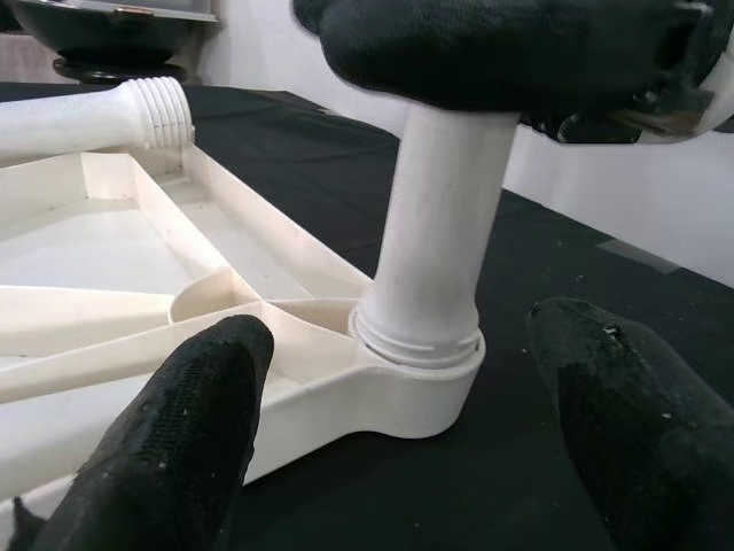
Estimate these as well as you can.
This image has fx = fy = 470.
distance the spot at pixel (334,269) and the round socket @ (412,385)
Use m.
Answer:
Going straight from the spot at pixel (334,269) to the round socket @ (412,385) covers 0.087 metres.
How long would a straight line from the spot at pixel (623,358) to the spot at pixel (600,226) be (m)?
Answer:
Taking depth into account, the spot at pixel (623,358) and the spot at pixel (600,226) are 0.394 metres apart.
Is the round socket @ (412,385) set back farther from the camera than the spot at pixel (287,375)? (Y/N)
Answer:
N
I'd like the distance from the camera to the spot at pixel (377,534). Use m.
Answer:
The estimated depth of the spot at pixel (377,534) from the camera is 0.148 metres.
Does the camera see the spot at pixel (600,226) from a shorter distance than the spot at pixel (623,358)? (Y/N)
Answer:
N
What distance is the spot at pixel (334,269) from the camera at (m)?
Answer:
From the viewpoint of this photo, the spot at pixel (334,269) is 0.233 metres away.
Give me the direct distance from the spot at pixel (114,327) to the spot at pixel (287,375). Use m.
Answer:
Taking depth into account, the spot at pixel (114,327) and the spot at pixel (287,375) are 0.074 metres apart.
